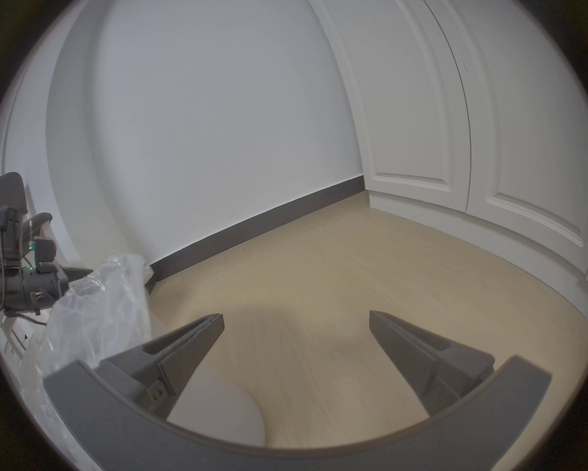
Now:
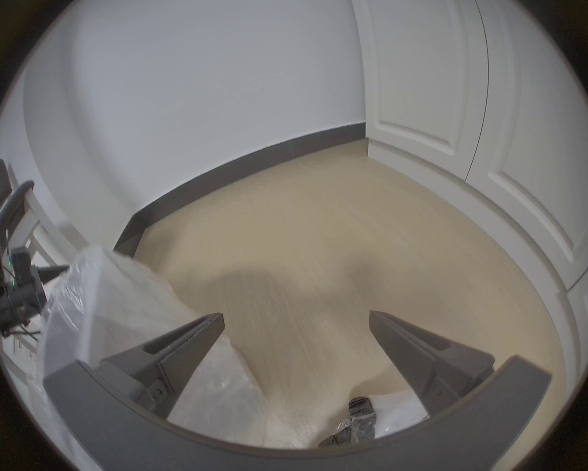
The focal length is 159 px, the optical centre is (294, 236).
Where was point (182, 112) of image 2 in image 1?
[198, 175]
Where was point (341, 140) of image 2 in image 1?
[343, 195]
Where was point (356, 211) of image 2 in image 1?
[366, 262]
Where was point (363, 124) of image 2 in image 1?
[361, 177]
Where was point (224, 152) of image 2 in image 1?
[235, 213]
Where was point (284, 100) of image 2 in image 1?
[288, 164]
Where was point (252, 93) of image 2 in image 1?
[259, 159]
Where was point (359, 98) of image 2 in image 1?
[354, 154]
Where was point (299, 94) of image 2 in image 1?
[301, 157]
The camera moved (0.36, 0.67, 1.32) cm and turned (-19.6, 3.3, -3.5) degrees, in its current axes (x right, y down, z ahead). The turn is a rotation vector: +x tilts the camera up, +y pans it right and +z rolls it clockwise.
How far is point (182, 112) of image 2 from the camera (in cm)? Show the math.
Match in image 1: (198, 175)
Lens distortion: too large to triangulate
Estimated depth ≈ 40.3 cm
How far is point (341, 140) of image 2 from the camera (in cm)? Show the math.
Match in image 1: (343, 195)
Lens distortion: too large to triangulate
Estimated depth ≈ 71.1 cm
